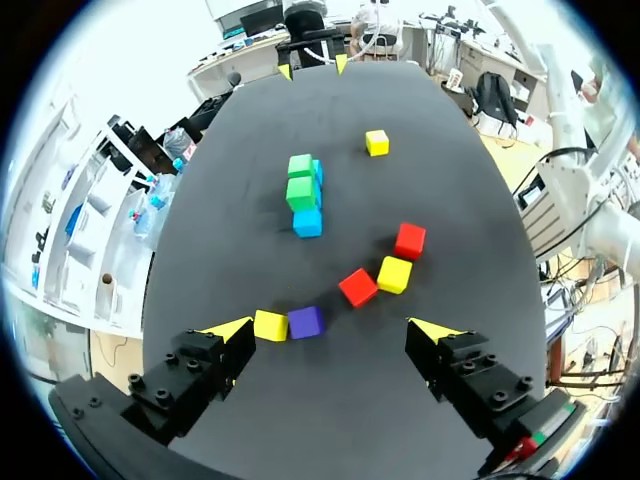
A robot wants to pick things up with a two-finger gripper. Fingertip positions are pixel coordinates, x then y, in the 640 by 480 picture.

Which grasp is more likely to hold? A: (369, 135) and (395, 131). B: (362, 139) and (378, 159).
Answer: B

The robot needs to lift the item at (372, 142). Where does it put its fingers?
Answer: [[362, 149], [391, 144]]

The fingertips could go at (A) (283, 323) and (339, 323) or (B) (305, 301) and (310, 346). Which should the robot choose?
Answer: B

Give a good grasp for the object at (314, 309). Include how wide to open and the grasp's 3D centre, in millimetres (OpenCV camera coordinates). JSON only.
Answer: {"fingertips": [[303, 296], [318, 351]], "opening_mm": 66, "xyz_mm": [-22, 90, 227]}

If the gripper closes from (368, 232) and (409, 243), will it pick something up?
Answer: No

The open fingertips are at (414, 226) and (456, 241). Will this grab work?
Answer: No

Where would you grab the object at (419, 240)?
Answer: [[387, 239], [427, 251]]

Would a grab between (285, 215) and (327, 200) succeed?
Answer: Yes

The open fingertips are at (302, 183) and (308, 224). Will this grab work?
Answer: No

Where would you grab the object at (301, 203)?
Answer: [[285, 210], [325, 205]]

